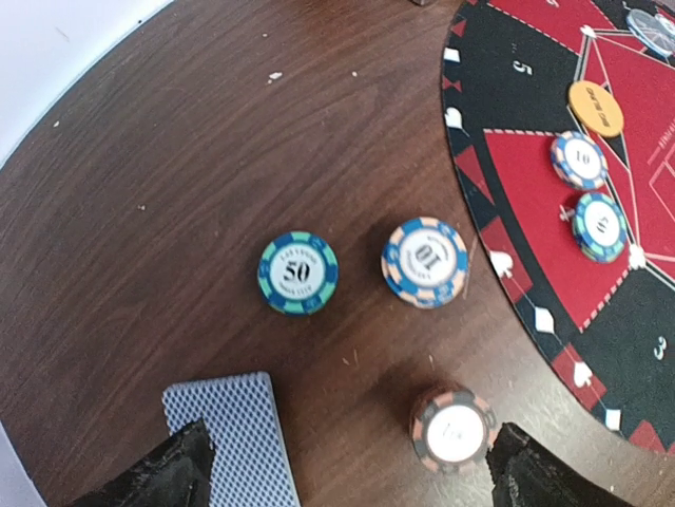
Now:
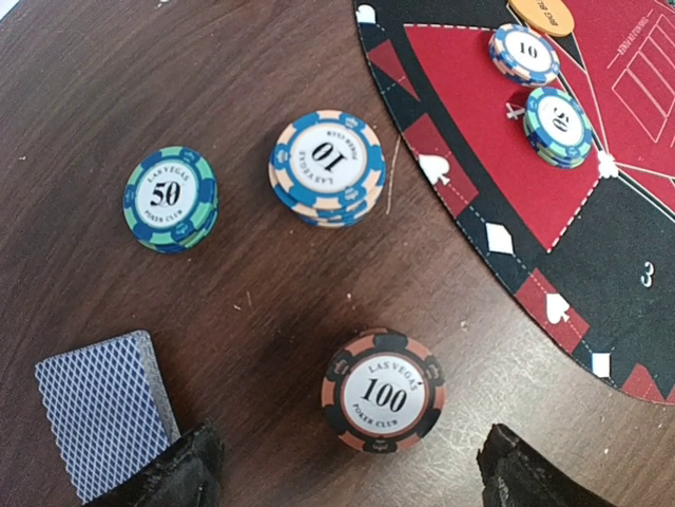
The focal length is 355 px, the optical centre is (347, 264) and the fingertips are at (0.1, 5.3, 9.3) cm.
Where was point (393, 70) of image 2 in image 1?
[475, 175]
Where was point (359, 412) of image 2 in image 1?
[437, 445]
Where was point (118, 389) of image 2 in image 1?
[244, 417]
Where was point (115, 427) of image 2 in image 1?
[236, 446]
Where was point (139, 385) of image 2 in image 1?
[265, 415]
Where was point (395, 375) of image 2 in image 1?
[464, 420]
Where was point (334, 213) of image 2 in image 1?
[429, 301]
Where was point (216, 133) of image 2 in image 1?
[332, 219]
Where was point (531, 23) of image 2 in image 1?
[586, 125]
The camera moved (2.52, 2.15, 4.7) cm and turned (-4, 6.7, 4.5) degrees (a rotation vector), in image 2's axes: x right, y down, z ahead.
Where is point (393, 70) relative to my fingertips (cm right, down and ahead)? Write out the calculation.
Match in image 1: (475, 175)
Lens distortion: too large to triangulate
Estimated depth ≈ 15.2 cm
Right of the camera ≈ 2.2 cm
Down from the camera ≈ -9.3 cm
From the fingertips = (right, down, depth) - fingertips = (2.2, -9.3, 15.2) - (0.1, 5.3, 9.3) = (2.1, -14.6, 5.9) cm
Would the fingertips close on that exact spot? no
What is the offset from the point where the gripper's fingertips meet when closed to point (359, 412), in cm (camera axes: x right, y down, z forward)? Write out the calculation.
Match in image 1: (437, 445)
Lens distortion: too large to triangulate
Estimated depth ≈ 10.5 cm
Right of the camera ≈ 0.4 cm
Down from the camera ≈ 4.6 cm
From the fingertips = (right, down, depth) - fingertips = (0.4, 4.6, 10.5) - (0.1, 5.3, 9.3) = (0.3, -0.7, 1.2) cm
Would the fingertips close on that exact spot? maybe
